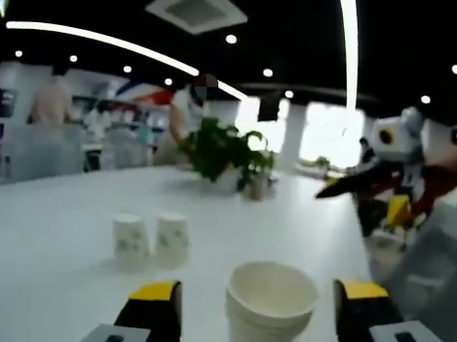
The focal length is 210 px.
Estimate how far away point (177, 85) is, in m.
5.15
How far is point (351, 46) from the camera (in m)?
1.92
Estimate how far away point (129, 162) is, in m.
2.26
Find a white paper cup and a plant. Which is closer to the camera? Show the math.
White paper cup: pixel (131, 249), depth ~ 26.2 cm
Plant: pixel (215, 150), depth ~ 73.2 cm
Compare the depths: 26.2 < 73.2
Closer to the camera: white paper cup
